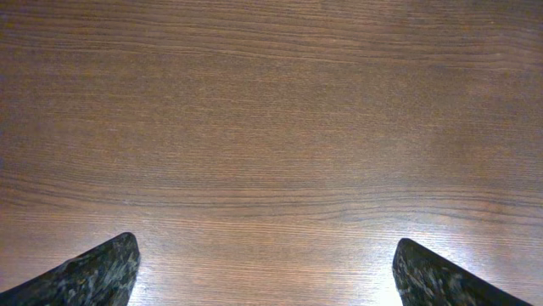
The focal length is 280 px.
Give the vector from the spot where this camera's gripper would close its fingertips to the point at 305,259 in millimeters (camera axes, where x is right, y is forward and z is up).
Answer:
(38, 212, -85)

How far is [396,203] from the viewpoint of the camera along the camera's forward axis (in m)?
0.30

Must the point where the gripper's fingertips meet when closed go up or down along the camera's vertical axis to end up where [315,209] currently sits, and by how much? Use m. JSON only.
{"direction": "down", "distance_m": 0.027}

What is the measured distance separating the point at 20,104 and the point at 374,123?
0.38 meters

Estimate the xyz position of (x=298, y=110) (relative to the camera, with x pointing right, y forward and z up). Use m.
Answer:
(0.027, 0.293, 0.046)

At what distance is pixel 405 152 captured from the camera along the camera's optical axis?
297 mm

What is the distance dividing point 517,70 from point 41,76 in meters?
0.51

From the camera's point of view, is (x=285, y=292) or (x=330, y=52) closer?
(x=330, y=52)

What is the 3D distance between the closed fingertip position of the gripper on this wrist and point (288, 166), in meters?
0.20

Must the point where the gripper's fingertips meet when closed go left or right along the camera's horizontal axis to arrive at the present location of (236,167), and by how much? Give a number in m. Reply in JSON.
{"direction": "left", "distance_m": 0.038}

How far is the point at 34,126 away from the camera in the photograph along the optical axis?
0.967 ft

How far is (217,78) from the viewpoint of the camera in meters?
0.29

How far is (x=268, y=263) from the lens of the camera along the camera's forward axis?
308 millimetres

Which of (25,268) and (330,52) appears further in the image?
(25,268)

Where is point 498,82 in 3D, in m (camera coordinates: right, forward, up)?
(0.241, 0.290, 0.075)

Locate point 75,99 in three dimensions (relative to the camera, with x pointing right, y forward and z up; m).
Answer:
(-0.211, 0.292, 0.057)

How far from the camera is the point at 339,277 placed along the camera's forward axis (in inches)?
12.18

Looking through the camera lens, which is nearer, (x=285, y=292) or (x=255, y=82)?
(x=255, y=82)

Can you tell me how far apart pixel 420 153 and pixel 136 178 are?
0.31 m

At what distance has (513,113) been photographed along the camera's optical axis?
293mm

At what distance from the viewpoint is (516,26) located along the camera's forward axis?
286 millimetres

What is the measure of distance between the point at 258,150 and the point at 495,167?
259 mm

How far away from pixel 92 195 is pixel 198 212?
0.12m

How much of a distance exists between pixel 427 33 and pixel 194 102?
0.26m

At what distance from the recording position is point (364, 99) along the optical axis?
292 mm
